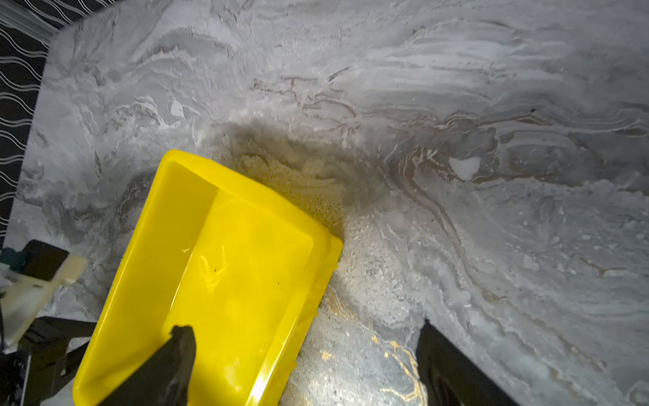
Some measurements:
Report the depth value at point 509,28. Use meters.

0.21 meters

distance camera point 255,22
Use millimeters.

309 millimeters

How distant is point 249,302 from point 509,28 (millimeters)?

322 millimeters

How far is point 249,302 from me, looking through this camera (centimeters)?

25 centimeters

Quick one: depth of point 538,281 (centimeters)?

18 centimeters

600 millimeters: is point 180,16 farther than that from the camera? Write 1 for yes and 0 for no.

0

